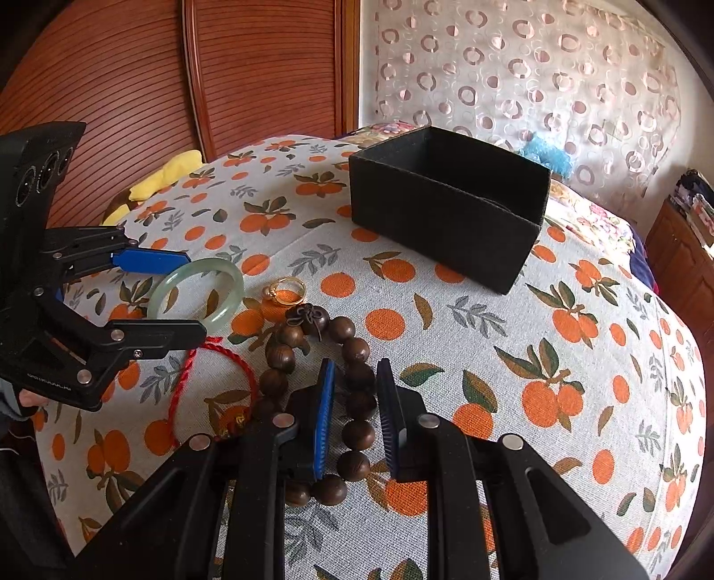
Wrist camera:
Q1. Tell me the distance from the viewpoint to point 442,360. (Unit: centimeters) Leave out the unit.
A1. 13.3

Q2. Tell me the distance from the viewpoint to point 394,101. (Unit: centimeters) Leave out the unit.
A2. 171.1

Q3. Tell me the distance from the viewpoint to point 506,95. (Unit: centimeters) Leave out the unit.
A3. 122.5

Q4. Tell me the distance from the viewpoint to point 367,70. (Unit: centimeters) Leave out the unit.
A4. 160.6

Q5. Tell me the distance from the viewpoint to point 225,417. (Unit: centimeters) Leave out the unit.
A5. 11.4

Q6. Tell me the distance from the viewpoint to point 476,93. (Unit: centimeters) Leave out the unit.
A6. 133.5

